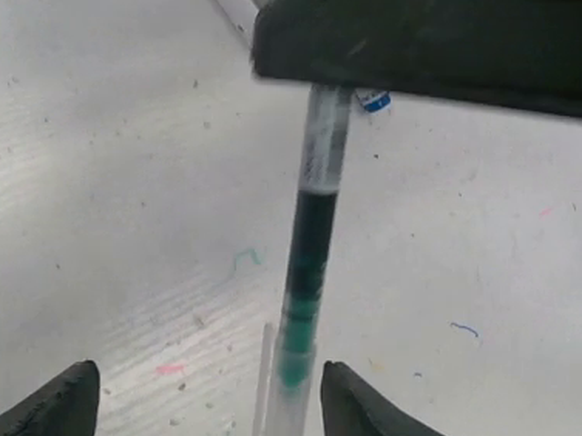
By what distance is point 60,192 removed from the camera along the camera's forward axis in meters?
0.234

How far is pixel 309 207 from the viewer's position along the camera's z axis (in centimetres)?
12.7

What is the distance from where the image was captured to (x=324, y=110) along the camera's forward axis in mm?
123

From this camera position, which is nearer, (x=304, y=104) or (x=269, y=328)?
(x=269, y=328)

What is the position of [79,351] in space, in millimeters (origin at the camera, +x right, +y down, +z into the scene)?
(-84, 53, 231)

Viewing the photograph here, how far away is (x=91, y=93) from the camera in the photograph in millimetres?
245

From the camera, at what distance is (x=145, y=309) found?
0.248m

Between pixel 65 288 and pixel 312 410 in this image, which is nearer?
pixel 65 288

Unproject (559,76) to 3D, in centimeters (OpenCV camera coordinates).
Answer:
(4.8, -2.5, 11.3)

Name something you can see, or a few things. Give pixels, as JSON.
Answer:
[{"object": "thin clear-barrelled green pen", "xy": [312, 224]}]

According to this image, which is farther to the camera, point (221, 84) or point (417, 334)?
point (417, 334)

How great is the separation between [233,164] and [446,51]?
176mm

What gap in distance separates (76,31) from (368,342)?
0.663ft

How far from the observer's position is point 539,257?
0.400 m

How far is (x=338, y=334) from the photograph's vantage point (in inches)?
11.96

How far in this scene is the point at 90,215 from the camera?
23.9 centimetres

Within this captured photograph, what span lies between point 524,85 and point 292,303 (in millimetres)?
63

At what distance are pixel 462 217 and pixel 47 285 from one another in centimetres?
23.9
